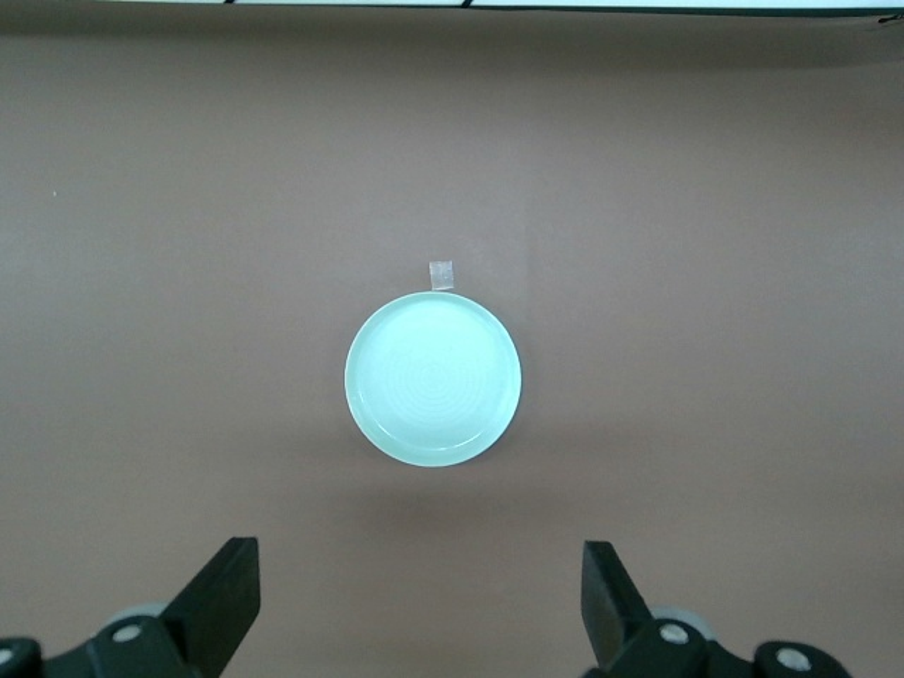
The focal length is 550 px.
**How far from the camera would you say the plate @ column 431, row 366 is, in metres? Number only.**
0.594

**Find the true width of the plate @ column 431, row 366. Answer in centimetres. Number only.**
18.6

